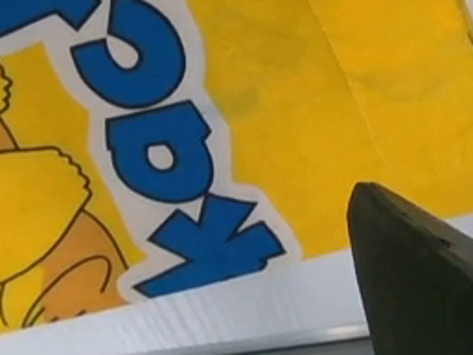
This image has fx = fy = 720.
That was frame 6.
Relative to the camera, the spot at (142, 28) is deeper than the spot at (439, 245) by 14.6 cm.
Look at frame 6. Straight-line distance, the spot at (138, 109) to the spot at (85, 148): 3.1 cm.
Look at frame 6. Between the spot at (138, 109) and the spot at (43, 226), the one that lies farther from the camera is the spot at (43, 226).
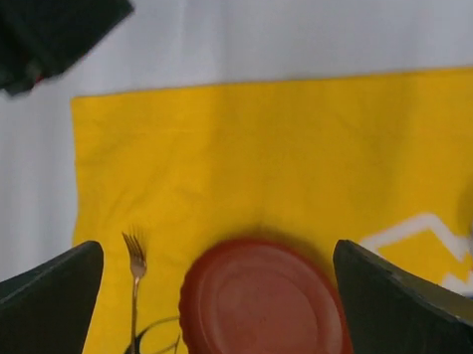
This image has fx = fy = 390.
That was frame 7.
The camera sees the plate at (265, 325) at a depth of 36.8 cm.
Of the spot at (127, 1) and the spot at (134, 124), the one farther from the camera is the spot at (134, 124).
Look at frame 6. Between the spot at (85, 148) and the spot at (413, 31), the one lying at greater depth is the spot at (85, 148).
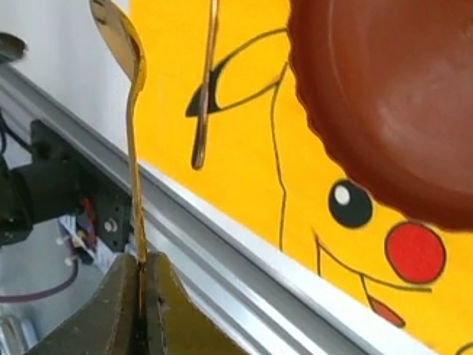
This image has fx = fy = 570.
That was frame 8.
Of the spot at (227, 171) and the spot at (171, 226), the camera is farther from the spot at (171, 226).
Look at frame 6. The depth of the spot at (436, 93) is 26.0 cm.
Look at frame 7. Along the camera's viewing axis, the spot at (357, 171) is 32.0 cm out.
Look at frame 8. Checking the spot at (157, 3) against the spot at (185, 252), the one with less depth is the spot at (157, 3).
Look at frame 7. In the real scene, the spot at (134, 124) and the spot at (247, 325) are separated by 24.4 cm, point to point.
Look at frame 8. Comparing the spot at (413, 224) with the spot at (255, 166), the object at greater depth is the spot at (255, 166).
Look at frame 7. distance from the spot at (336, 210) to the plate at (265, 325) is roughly 13.3 cm
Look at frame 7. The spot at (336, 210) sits 33.0 cm from the camera.
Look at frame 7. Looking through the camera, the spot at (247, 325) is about 37.8 cm away.
